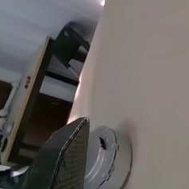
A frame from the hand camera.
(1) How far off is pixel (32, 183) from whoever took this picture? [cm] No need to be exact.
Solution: 8 centimetres
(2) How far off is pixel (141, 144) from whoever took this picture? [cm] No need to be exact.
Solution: 36 centimetres
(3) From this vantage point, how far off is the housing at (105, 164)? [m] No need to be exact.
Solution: 0.37 metres
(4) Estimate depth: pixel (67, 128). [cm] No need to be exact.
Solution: 10 centimetres
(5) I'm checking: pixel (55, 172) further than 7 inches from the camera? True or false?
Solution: false
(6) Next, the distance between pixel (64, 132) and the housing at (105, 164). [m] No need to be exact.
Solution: 0.28 metres
